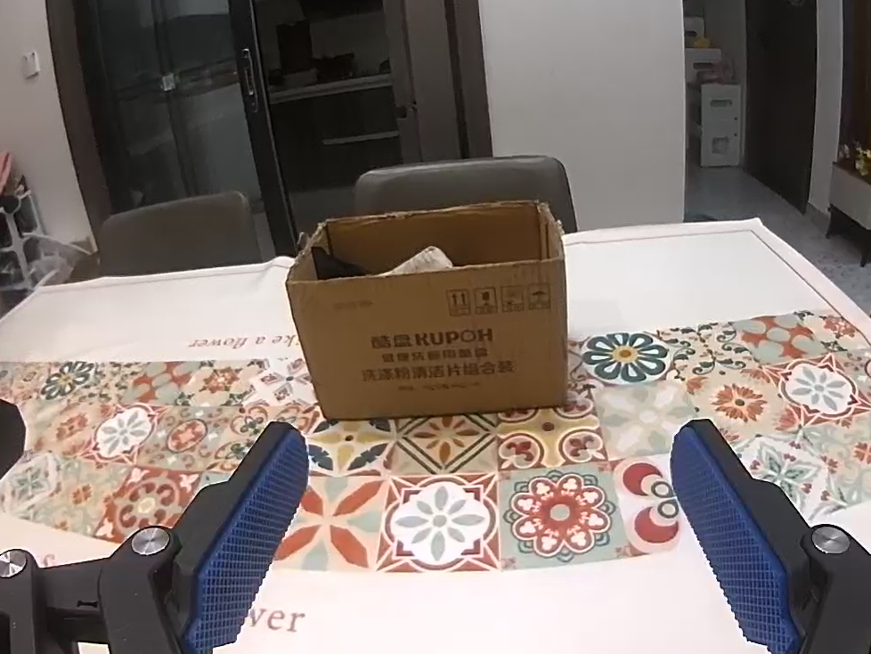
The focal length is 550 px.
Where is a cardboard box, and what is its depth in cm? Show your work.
Position in the image: (472, 337)
Endpoints: (297, 326), (565, 300)
Span in pixels = √((565 - 297)² + (326 - 300)²) = 269 px
Actual span ≈ 22.7 cm
Distance from the camera = focal length × actual span / span in pixels = 550 × 22.7 / 269 = 46.4 cm
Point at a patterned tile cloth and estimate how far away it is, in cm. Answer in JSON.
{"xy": [551, 486], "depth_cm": 41.0}
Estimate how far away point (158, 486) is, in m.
0.421
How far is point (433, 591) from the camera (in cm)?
33.0
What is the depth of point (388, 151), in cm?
358.1
